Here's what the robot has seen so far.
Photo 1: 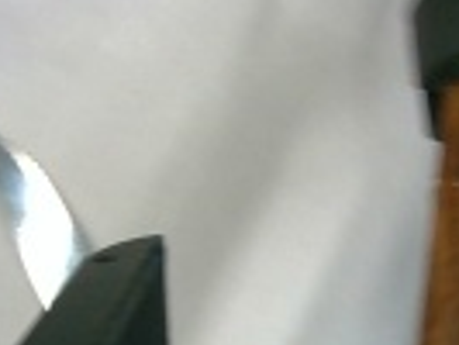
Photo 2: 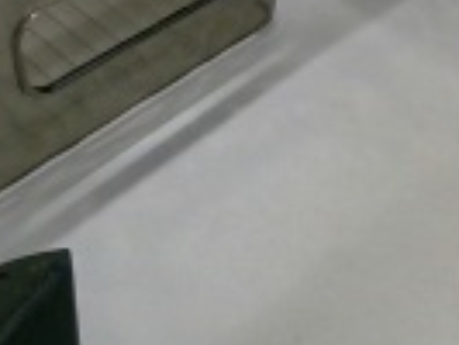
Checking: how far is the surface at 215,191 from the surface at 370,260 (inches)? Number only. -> 2.2
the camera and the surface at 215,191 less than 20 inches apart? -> yes
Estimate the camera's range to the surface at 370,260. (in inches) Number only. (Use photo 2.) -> 9.3
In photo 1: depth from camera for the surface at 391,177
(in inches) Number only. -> 8.7
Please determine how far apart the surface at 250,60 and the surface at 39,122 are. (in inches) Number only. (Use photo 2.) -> 3.6
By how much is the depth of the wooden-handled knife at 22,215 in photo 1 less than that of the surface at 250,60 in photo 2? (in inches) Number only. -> 3.2
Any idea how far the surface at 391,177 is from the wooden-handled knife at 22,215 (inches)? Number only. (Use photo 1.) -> 4.2
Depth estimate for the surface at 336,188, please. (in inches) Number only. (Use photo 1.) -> 8.6
